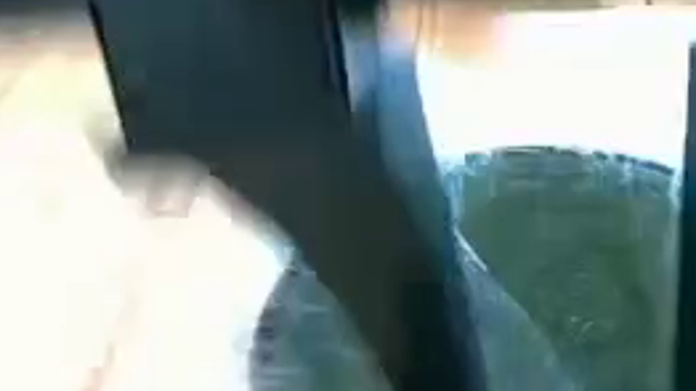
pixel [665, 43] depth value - 37.7 centimeters
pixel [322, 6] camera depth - 10.1 centimeters
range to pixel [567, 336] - 14.0 centimeters
